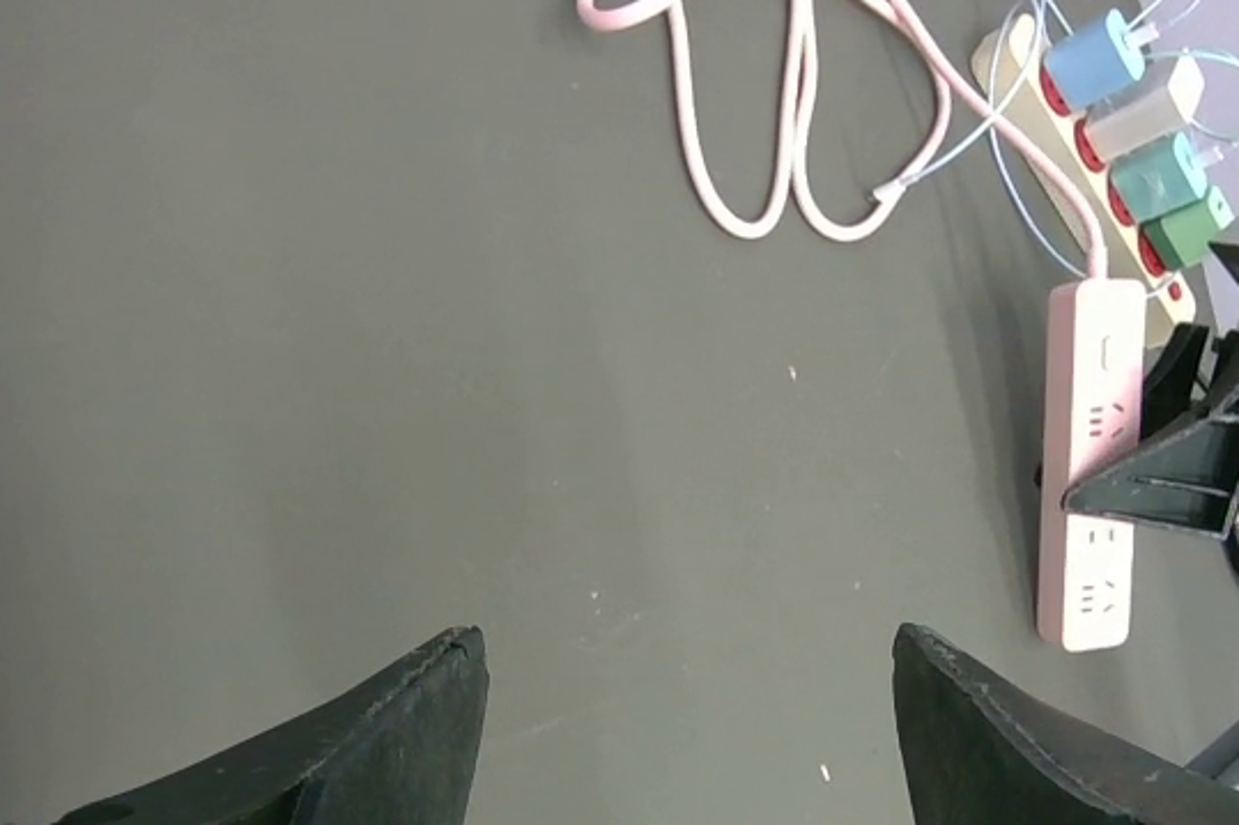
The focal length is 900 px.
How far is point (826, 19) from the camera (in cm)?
48.0
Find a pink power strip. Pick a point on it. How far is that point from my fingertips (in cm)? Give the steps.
Where the fingertips would meet: at (686, 648), depth ≈ 14.9 cm
Pink power strip: at (1095, 318), depth ≈ 47.4 cm
Ahead = object depth - fingertip depth = 47.4 - 14.9 = 32.5 cm
Right of the fingertips ≈ 21.9 cm
Down from the fingertips ≈ -13.3 cm
Total distance = sqrt(ahead^2 + right^2 + down^2) = sqrt(32.5^2 + 21.9^2 + (-13.3)^2) = 41.4 cm
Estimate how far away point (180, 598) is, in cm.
26.0
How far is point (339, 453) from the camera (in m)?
0.29
